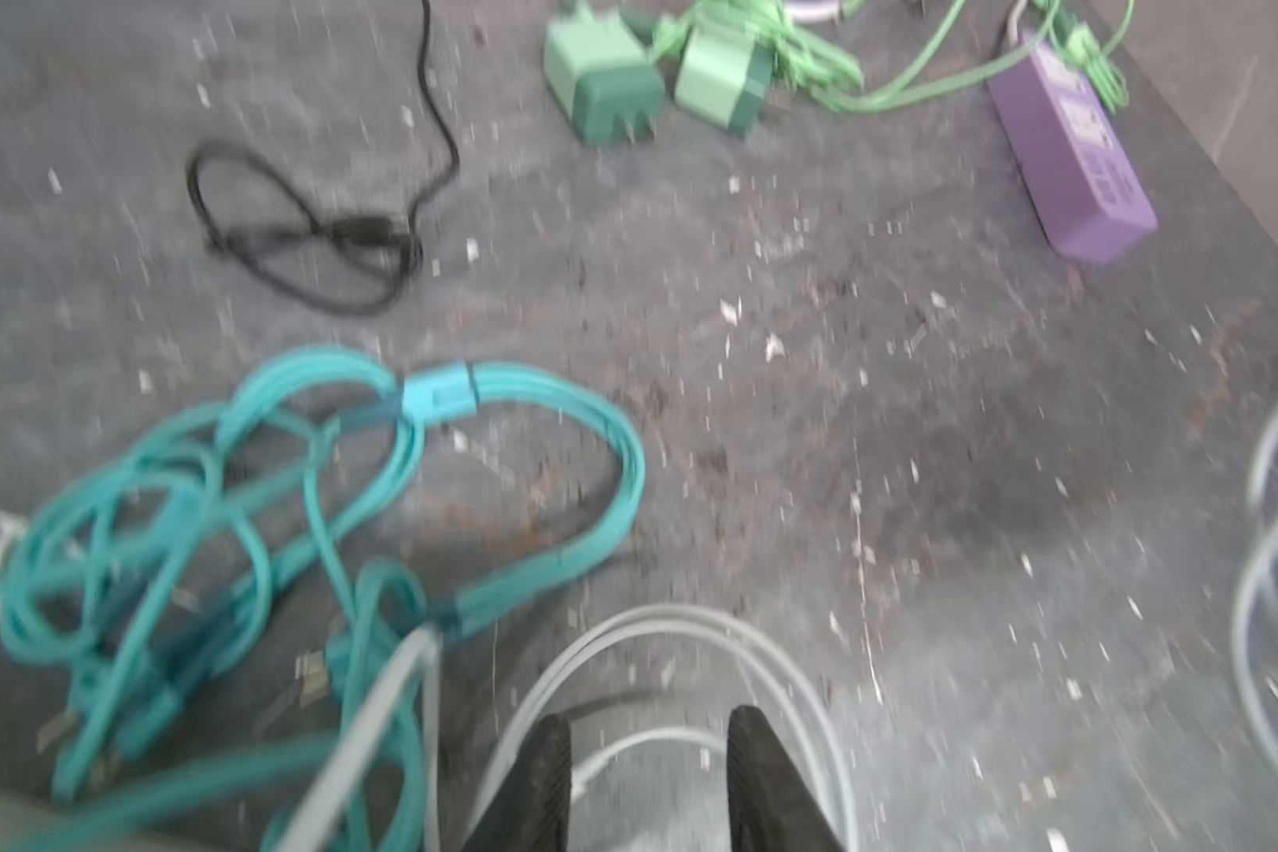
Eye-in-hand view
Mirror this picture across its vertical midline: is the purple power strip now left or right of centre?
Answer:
left
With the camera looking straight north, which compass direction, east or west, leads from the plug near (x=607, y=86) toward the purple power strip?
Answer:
east
